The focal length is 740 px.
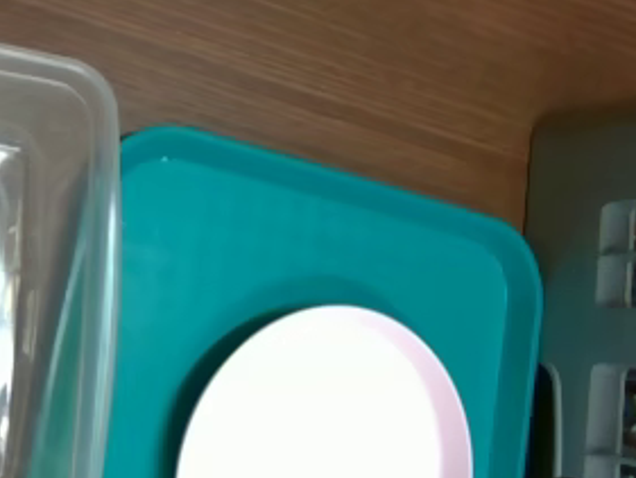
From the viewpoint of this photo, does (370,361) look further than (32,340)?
Yes

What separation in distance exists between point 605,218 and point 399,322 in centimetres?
13.8

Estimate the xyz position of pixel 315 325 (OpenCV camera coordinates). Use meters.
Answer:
(-0.003, 0.047, 0.406)

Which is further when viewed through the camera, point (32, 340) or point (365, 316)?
point (365, 316)

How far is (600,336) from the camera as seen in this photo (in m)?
0.463

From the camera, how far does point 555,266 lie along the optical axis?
0.497 meters

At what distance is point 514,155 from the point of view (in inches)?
20.55

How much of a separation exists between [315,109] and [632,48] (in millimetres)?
288

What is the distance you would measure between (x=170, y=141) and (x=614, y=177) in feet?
0.887

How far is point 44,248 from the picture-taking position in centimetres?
33.6

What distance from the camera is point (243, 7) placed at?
1.359 ft

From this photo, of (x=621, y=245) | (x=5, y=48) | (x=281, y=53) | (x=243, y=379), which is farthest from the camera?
(x=621, y=245)

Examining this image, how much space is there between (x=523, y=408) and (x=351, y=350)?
5.13 inches

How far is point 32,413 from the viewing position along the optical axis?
1.070ft

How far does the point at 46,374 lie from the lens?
1.076 ft

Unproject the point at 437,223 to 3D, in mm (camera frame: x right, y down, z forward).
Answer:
(70, -9, 468)

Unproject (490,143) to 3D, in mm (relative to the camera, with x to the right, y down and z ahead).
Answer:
(109, -62, 510)

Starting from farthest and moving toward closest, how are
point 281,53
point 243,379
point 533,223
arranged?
point 533,223
point 281,53
point 243,379

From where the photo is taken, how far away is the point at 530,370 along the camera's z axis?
0.487 metres

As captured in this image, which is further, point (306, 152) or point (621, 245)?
point (621, 245)

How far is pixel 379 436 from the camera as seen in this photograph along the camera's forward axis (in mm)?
435

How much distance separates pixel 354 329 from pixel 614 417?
0.158 metres

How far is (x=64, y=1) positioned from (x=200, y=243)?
0.142m
